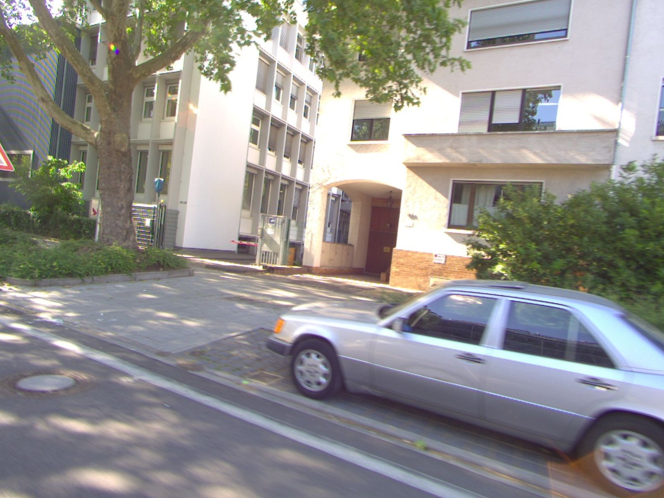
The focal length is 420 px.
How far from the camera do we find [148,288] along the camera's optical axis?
9853 millimetres

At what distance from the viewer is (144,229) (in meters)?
22.2

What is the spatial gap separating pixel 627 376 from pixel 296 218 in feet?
98.0

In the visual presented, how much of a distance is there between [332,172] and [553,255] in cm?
1028

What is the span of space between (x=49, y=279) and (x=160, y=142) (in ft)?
50.2

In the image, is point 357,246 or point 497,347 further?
point 357,246

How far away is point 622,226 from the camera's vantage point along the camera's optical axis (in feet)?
31.7

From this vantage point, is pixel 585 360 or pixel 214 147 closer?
pixel 585 360

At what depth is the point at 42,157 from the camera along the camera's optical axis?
25631 mm

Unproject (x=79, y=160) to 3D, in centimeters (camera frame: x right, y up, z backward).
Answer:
(-1595, 536, -2685)

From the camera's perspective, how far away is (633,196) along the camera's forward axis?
10.5 meters

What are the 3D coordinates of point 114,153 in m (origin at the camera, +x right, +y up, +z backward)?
(-5.59, 2.36, -10.94)

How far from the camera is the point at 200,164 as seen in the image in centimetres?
2274

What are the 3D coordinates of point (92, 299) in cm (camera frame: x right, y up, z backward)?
(-465, -94, -818)

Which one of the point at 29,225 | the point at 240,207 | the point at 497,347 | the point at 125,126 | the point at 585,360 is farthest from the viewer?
the point at 240,207

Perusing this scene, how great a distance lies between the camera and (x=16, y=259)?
9.11 metres

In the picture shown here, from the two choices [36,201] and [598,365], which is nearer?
[598,365]

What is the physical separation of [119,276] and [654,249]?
469 inches

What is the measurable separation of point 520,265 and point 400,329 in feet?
25.1

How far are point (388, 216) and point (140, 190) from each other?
46.9ft

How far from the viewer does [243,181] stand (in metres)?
25.9

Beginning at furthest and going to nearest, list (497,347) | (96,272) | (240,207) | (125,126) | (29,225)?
(240,207) → (29,225) → (125,126) → (96,272) → (497,347)

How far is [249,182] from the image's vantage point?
28.1m
